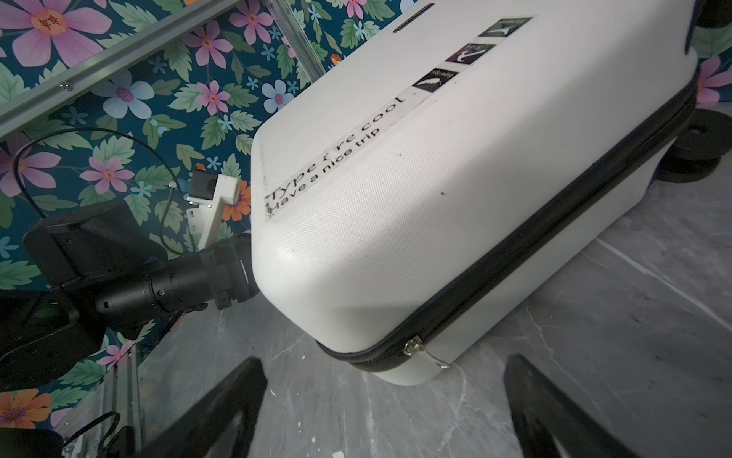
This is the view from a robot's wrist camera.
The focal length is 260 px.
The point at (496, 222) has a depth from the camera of fifteen centimetres.
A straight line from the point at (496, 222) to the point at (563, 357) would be sixteen centimetres long.
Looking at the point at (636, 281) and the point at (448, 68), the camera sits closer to the point at (448, 68).
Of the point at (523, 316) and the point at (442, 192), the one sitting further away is the point at (523, 316).
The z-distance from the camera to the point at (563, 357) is twenty-two centimetres.
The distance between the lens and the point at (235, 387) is seven centimetres.
